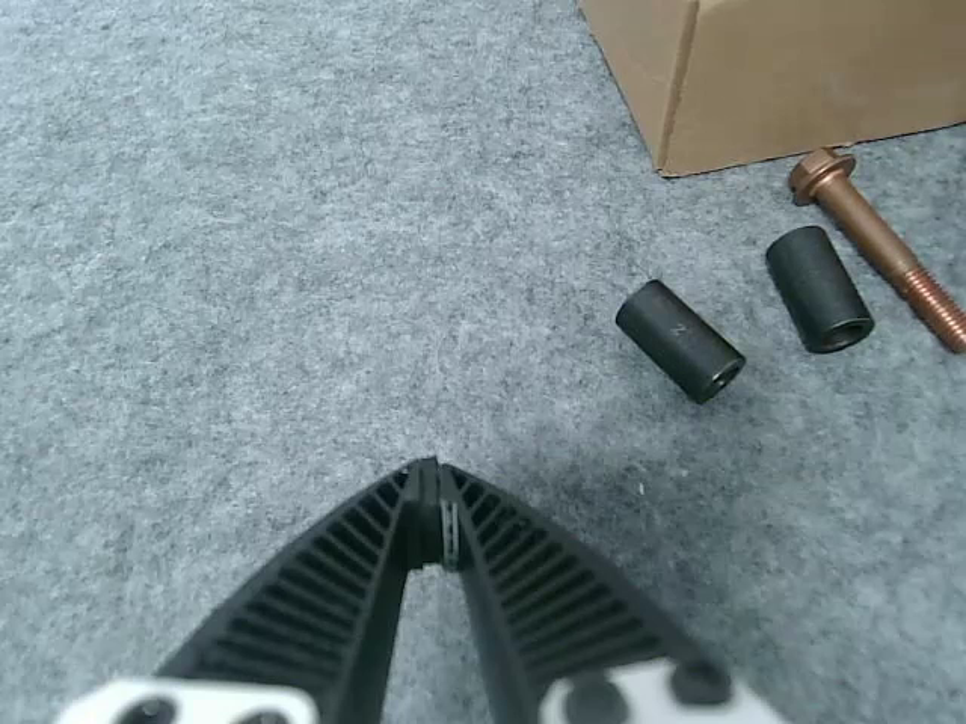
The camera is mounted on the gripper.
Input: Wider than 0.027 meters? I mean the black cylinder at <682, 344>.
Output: No.
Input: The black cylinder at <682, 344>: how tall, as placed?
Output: 0.017 meters.
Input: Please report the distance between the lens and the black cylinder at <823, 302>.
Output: 0.190 meters.
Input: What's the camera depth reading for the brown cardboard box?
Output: 0.197 meters.
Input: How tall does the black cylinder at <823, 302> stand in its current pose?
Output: 0.016 meters.
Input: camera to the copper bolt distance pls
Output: 0.214 meters.
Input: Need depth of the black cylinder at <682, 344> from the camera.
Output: 0.185 meters.
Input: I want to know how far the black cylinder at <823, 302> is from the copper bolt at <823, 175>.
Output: 0.049 meters.
